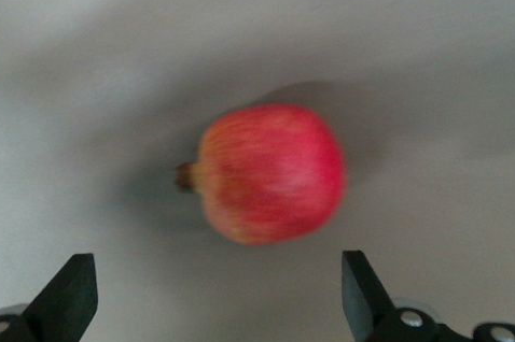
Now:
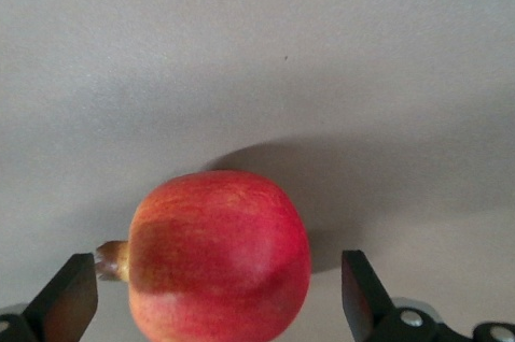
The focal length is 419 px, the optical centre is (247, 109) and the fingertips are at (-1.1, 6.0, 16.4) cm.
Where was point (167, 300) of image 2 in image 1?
[232, 198]
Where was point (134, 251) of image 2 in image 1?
[203, 166]
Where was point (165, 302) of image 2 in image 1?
[231, 200]
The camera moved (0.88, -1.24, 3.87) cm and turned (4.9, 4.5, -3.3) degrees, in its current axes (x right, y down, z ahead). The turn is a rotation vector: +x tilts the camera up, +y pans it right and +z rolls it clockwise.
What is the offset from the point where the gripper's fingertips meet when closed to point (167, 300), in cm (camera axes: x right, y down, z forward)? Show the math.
Match in image 1: (232, 198)
Lens distortion: small
Corrected for the turn = (232, 198) rotated by (-4.9, -4.5, 3.3) degrees = (192, 235)
Disparity in y = 235 − 300 = -65 px
Pixels from centre = 235 − 109 = 126 px
Depth = (focal length × move down − pixels from centre × move ahead) / disparity = (419 × (-1.24) − 126 × 3.87) / (-65) = (-519.56 − 487.62) / (-65) = -1007.18 / (-65) = 15.5 cm
Right of the camera = (x − centre x) × depth / focal length = (167 − 247) × 15.5 / 419 = -3.0 cm
Down from the camera = (y − centre y) × depth / focal length = (300 − 109) × 15.5 / 419 = 7.1 cm
Offset = (right, down, depth) − fingertips = (-3.0, 7.1, 15.5) − (-1.1, 6.0, 16.4) = (-1.9, 1.1, -0.9) cm
Between the fingers? maybe
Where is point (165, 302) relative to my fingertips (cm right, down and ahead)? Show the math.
Match in image 1: (231, 200)
Lens distortion: small
Corrected for the turn = (231, 200) rotated by (-4.9, -4.5, 3.3) degrees = (191, 237)
Disparity in y = 237 − 302 = -65 px
Pixels from centre = 237 − 109 = 128 px
Depth = (focal length × move down − pixels from centre × move ahead) / disparity = (419 × (-1.24) − 128 × 3.87) / (-65) = (-519.56 − 495.36) / (-65) = -1014.92 / (-65) = 15.6 cm
Right of the camera = (x − centre x) × depth / focal length = (165 − 247) × 15.6 / 419 = -3.1 cm
Down from the camera = (y − centre y) × depth / focal length = (302 − 109) × 15.6 / 419 = 7.2 cm
Offset = (right, down, depth) − fingertips = (-3.1, 7.2, 15.6) − (-1.1, 6.0, 16.4) = (-2.0, 1.2, -0.8) cm
Between the fingers? maybe
